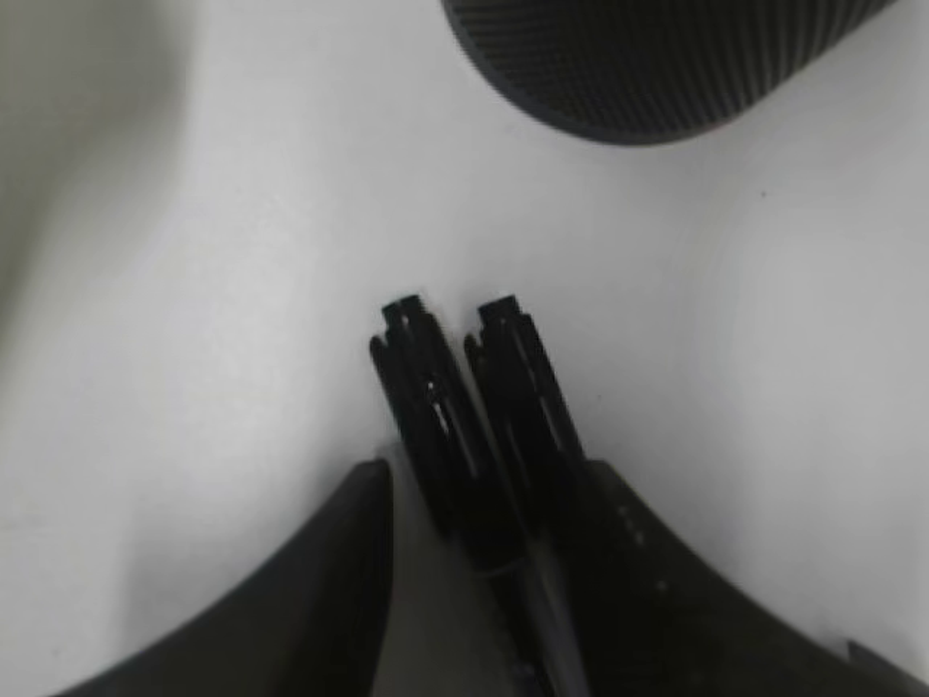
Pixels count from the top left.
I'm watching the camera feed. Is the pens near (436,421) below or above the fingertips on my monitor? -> above
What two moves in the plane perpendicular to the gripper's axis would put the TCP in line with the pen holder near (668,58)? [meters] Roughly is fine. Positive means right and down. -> 0.03, -0.07
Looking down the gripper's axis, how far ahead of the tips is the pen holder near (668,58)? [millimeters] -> 10
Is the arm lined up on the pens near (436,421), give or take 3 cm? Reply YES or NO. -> YES
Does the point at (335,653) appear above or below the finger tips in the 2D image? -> below
